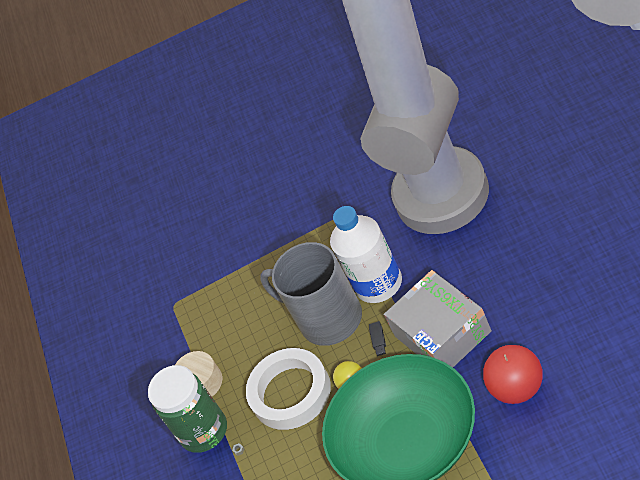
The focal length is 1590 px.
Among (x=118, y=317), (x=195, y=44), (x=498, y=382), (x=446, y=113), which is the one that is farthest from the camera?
(x=195, y=44)

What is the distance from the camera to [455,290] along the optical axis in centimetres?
201.8

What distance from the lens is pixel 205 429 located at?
202.4 cm

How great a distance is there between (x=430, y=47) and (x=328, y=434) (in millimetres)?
677

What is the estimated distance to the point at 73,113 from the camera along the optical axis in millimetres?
2528

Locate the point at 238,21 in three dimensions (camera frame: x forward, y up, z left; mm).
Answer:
(2534, 347, 130)

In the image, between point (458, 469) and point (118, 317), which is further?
point (118, 317)

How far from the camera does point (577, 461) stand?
1.885 m

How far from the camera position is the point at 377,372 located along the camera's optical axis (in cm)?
200.6

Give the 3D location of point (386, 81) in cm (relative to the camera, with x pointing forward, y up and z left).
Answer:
(194.8, 19.4, -8.1)

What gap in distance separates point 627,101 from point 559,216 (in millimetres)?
206

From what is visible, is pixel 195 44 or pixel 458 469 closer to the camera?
pixel 458 469

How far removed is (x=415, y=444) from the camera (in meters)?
1.963

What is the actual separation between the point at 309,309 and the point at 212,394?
18.8cm

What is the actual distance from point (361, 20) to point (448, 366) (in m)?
0.438

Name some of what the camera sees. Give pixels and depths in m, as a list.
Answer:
- bottle (364,256): 2.039 m
- jar (187,408): 1.985 m

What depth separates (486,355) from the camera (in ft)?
6.605

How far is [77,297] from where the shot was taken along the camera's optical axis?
2.292 metres
